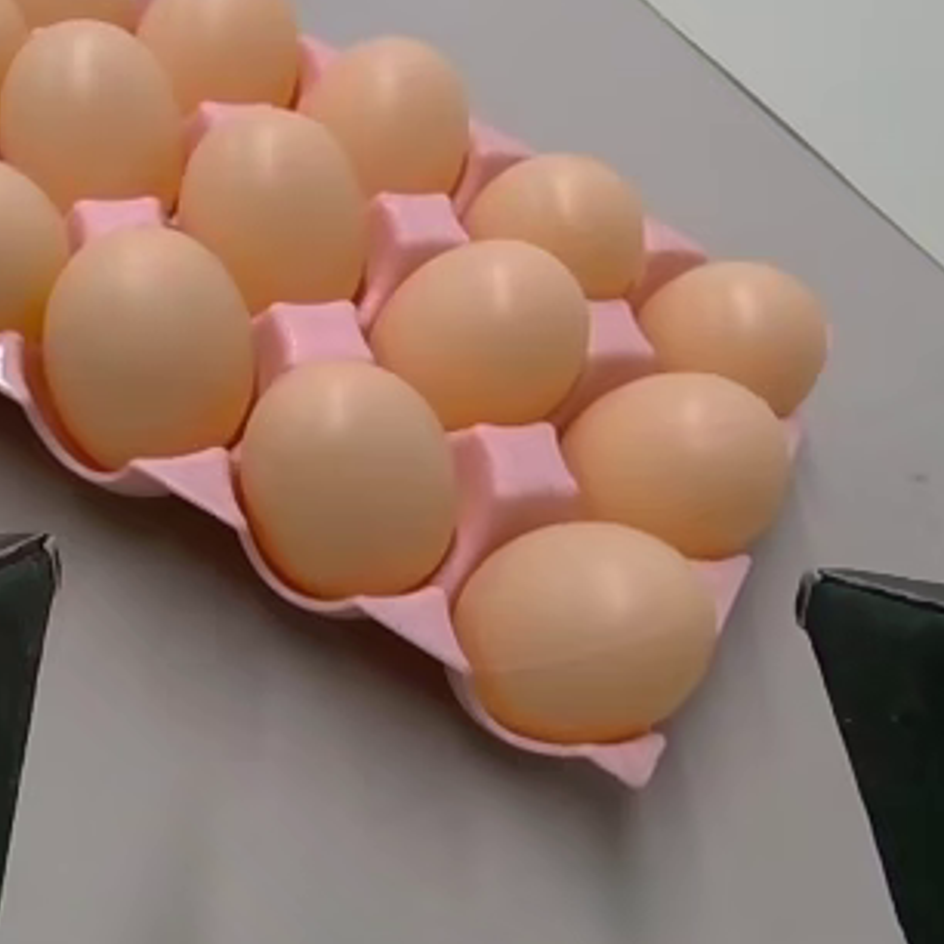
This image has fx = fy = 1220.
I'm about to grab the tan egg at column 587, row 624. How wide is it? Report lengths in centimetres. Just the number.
5
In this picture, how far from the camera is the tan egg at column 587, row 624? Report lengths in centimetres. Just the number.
20
